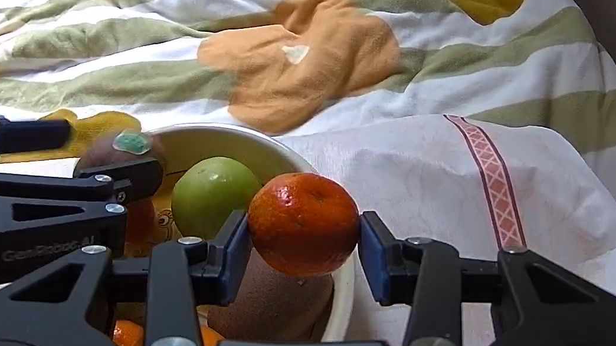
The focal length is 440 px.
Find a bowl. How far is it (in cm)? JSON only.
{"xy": [344, 309], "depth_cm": 18.8}
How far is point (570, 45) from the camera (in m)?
0.474
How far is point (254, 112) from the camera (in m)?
0.549
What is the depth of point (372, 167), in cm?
27.3
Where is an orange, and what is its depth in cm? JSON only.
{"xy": [301, 224], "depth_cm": 12.3}
